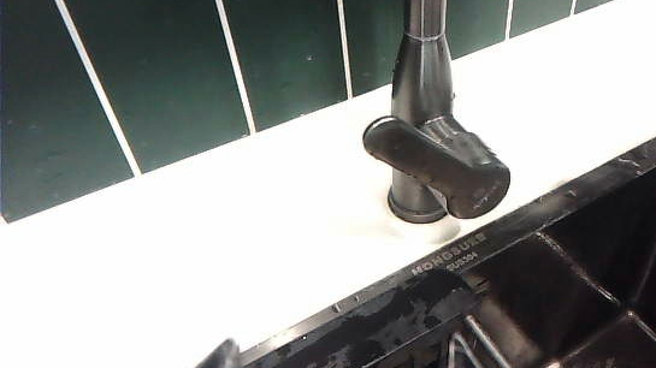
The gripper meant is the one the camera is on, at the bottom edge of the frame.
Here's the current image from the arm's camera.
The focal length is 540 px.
<question>Based on this wrist cam shot, is the faucet located at column 445, row 170 left of where the TCP is now? Return JSON.</question>
<answer>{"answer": false}</answer>
<question>Advance the TCP 10 cm along its approach direction: would it remain short of the faucet located at column 445, row 170? Return JSON.</question>
<answer>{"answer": true}</answer>
